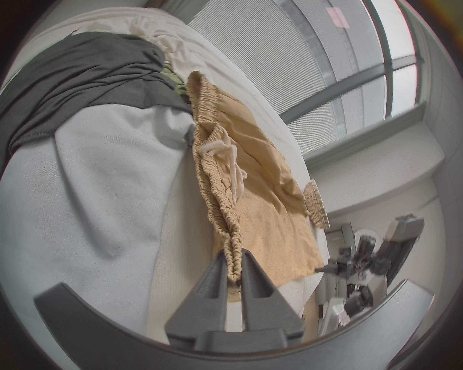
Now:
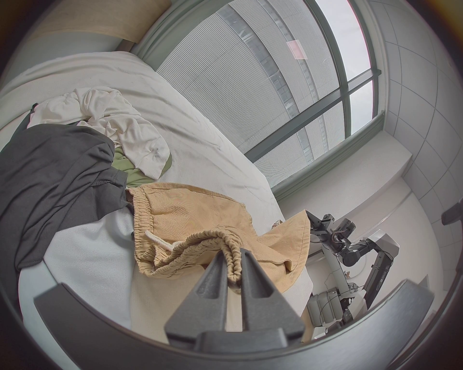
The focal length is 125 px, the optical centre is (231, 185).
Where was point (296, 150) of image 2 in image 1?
[332, 120]
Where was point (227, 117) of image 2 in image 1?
[261, 74]
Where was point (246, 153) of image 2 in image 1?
[279, 115]
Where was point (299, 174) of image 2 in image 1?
[331, 146]
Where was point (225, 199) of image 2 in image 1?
[266, 143]
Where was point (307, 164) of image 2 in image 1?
[341, 137]
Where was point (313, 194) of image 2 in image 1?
[343, 170]
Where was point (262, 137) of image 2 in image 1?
[297, 100]
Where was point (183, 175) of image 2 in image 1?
hidden
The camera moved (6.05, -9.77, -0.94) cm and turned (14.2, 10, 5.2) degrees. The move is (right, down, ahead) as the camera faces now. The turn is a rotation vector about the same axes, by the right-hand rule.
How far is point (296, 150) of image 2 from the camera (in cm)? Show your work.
Same point in image 1: (332, 120)
Lens distortion: too large to triangulate
Depth ≈ 153.7 cm
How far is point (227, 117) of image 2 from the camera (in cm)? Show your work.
Same point in image 1: (261, 74)
Lens distortion: too large to triangulate
Depth ≈ 115.4 cm
